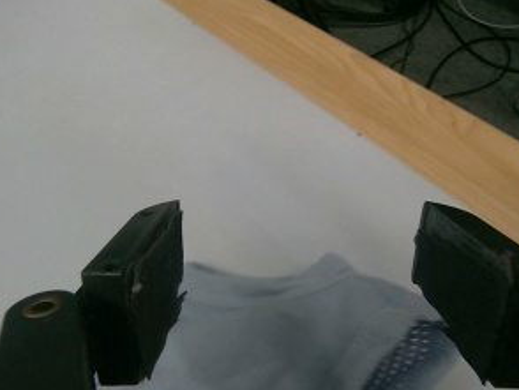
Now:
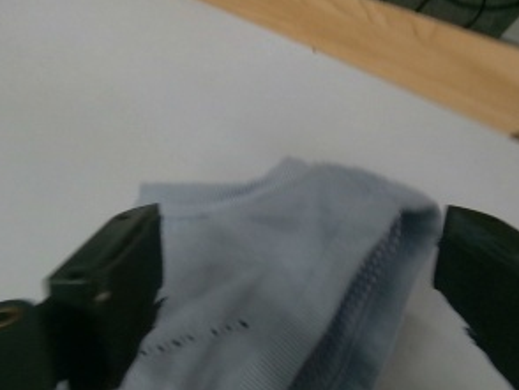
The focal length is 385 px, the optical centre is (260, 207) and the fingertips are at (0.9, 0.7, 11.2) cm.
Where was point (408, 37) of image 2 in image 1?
[447, 129]
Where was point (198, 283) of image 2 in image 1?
[222, 369]
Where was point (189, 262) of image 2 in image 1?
[215, 348]
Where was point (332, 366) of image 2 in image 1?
out of view
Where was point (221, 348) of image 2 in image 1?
out of view
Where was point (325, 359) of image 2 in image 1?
out of view
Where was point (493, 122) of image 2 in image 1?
out of view
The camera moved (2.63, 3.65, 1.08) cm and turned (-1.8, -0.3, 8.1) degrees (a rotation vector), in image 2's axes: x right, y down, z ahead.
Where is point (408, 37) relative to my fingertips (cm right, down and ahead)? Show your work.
Match in image 1: (447, 129)
Lens distortion: small
With the camera's turn undone = (447, 129) rotated by (1.8, 0.3, -8.1) degrees = (437, 90)
Shift in y = 90 - 37 = 53 px
Pixels from centre = 90 - 207 = -117 px
Depth = (focal length · move down - pixels from centre · move ahead) / shift = (385 · 3.65 - (-117) · 1.08) / 53 = (1405.25 - (-126.36)) / 53 = 1531.61 / 53 = 28.9 cm
Right of the camera ≈ 11.2 cm
Down from the camera ≈ -12.9 cm
From the fingertips = (right, down, depth) - fingertips = (11.2, -12.9, 28.9) - (0.9, 0.7, 11.2) = (10.3, -13.6, 17.7) cm
If I closed now, would that point be between the fingertips? no
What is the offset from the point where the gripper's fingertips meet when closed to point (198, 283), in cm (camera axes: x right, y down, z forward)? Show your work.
Match in image 1: (222, 369)
Lens distortion: small
With the camera's turn undone = (222, 369) rotated by (1.8, 0.3, -8.1) degrees = (247, 358)
Shift in y = 358 - 283 = 75 px
Pixels from centre = 358 - 207 = 151 px
Depth = (focal length · move down - pixels from centre · move ahead) / shift = (385 · 3.65 - 151 · 1.08) / 75 = (1405.25 - 163.08) / 75 = 1242.17 / 75 = 16.6 cm
Right of the camera = (x - centre x) · depth / focal length = (198 - 260) · 16.6 / 385 = -2.7 cm
Down from the camera = (y - centre y) · depth / focal length = (283 - 207) · 16.6 / 385 = 3.3 cm
From the fingertips = (right, down, depth) - fingertips = (-2.7, 3.3, 16.6) - (0.9, 0.7, 11.2) = (-3.6, 2.6, 5.4) cm
If I closed now, would that point be between the fingertips? no
